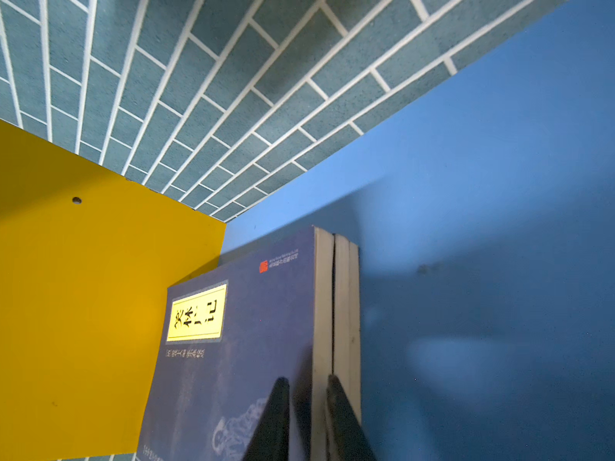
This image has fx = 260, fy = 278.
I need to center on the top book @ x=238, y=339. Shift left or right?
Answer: left
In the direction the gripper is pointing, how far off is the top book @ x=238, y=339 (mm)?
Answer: 44 mm
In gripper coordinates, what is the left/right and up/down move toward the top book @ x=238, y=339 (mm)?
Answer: left 33 mm and down 22 mm
